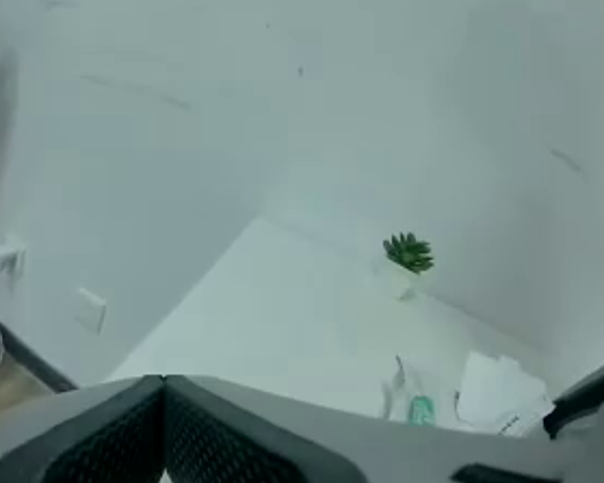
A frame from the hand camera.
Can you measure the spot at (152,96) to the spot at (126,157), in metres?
0.129 metres
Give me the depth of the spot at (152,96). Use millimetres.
519 millimetres
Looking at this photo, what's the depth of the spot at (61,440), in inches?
2.1 inches
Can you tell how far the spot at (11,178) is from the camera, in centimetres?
56.5 centimetres
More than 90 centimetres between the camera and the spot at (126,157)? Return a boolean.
false
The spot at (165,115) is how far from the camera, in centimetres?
52.9 centimetres
